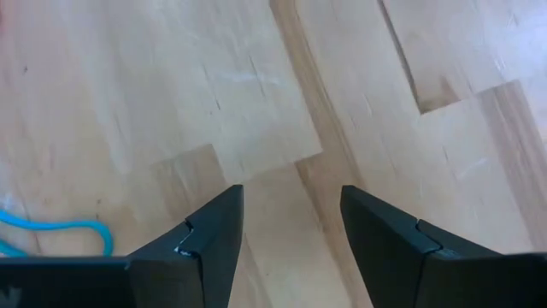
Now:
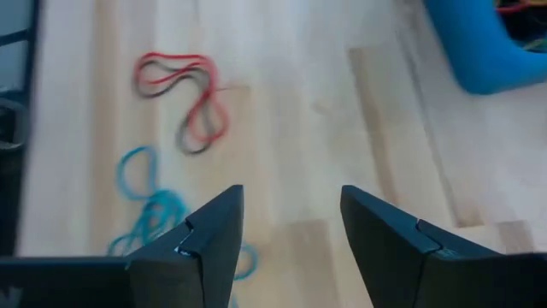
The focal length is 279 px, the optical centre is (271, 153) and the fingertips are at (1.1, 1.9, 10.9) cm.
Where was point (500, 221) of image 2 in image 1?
[483, 89]
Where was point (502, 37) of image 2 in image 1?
out of view
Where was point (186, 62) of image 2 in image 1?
out of view
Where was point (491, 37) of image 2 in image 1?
out of view
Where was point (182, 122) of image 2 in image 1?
out of view
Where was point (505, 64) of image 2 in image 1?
out of view
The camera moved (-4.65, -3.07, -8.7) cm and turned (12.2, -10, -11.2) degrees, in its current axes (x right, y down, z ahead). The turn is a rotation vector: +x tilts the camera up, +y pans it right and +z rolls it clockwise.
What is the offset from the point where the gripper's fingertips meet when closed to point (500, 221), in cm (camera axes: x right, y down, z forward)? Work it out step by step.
Match in image 1: (483, 89)
Lens distortion: small
Corrected for the turn = (483, 89) rotated by (-12.2, 10, 11.2) degrees = (573, 198)
Disparity in x = 573 − 500 = 73 px
Pixels from centre = 573 − 271 = 302 px
Depth = (focal length × move right − pixels from centre × move ahead) ÷ disparity = (279 × (-4.65) − 302 × (-8.7)) ÷ 73 = (-1297.35 − (-2627.4)) ÷ 73 = 1330.05 ÷ 73 = 18.2 cm
Right of the camera ≈ 15.2 cm
Down from the camera ≈ 4.5 cm
Offset = (right, down, depth) − fingertips = (15.2, 4.5, 18.2) − (1.1, 1.9, 10.9) = (14.1, 2.6, 7.3) cm
Would closing now pinch that exact spot? no
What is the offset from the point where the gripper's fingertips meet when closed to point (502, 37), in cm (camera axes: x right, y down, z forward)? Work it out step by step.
Match in image 1: out of view, so can't triangulate
Estimated depth ≈ 15.7 cm
Right of the camera ≈ 13.3 cm
Down from the camera ≈ -6.6 cm
Offset = (right, down, depth) − fingertips = (13.3, -6.6, 15.7) − (1.1, 1.9, 10.9) = (12.2, -8.5, 4.8) cm
Would closing now pinch that exact spot? no
